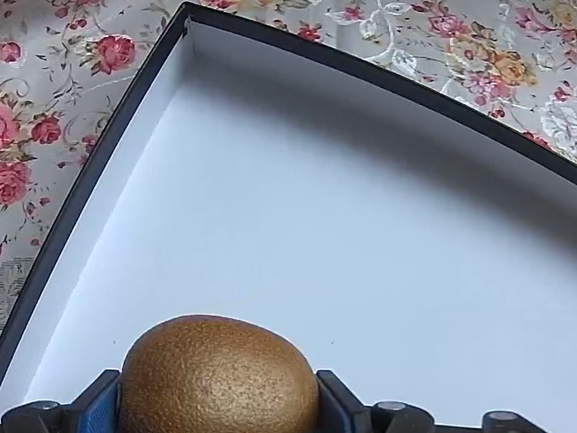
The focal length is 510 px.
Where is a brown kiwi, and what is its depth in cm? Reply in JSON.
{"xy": [219, 404], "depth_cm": 11.8}
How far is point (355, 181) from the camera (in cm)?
22.7
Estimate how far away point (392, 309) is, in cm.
21.3
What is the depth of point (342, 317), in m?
0.214
